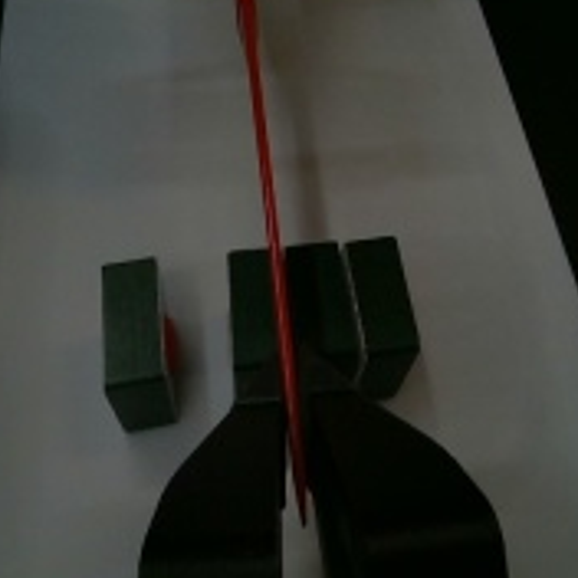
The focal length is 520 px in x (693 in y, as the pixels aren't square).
Depth-wise, the white cutting board at (484,195) exceeds the spot at pixel (34,303) by 3 centimetres.
The spot at pixel (510,64) appears at a camera distance of 27 centimetres.
In this photo, of the spot at pixel (477,313) and the spot at pixel (379,44), the one closer to the camera is the spot at pixel (477,313).
Measured in 3D, the distance from the spot at pixel (481,149) to the white cutting board at (484,195) is 2 centimetres.
The distance of the spot at pixel (510,64) from the spot at pixel (454,418) is about 15 centimetres.
Between the spot at pixel (477,313) and the spot at pixel (412,4), the distance is 13 centimetres.
